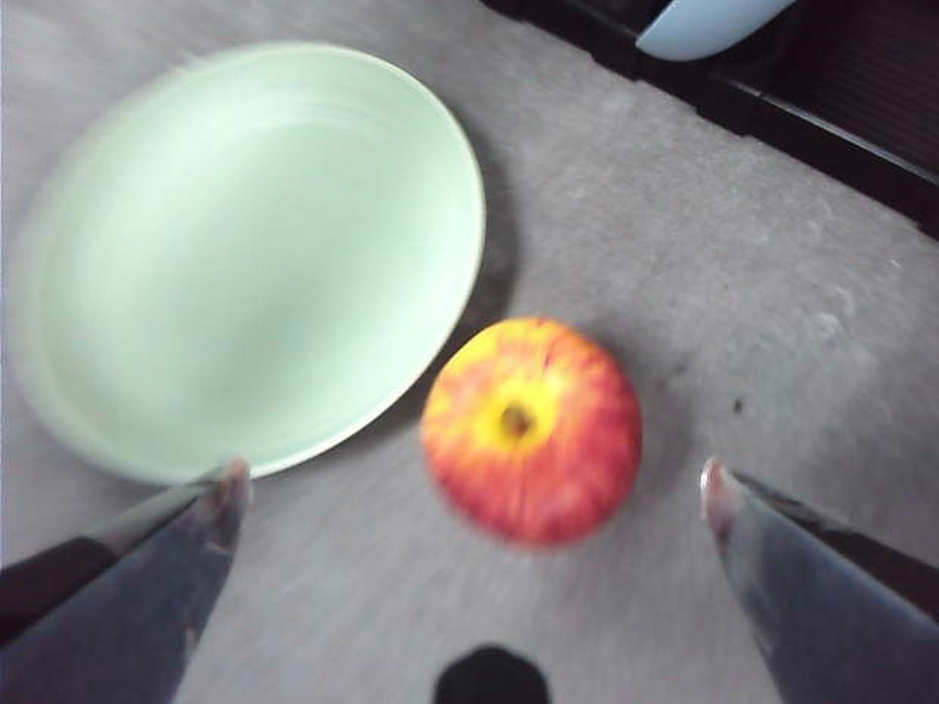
Query: is the gripper right of the apple at <530, 430>
Answer in JSON.
Result: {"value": false}
Query: How far ahead of the fingertips, in the direction they point, is the apple at <530, 430>, in mm? Answer in JSON.
Result: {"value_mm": 60}
